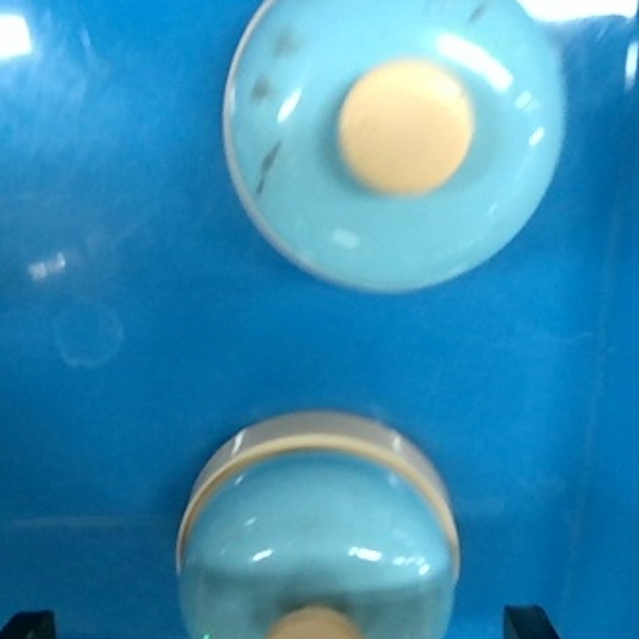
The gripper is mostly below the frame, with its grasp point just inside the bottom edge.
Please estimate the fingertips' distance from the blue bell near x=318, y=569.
Approximately 1.2in.
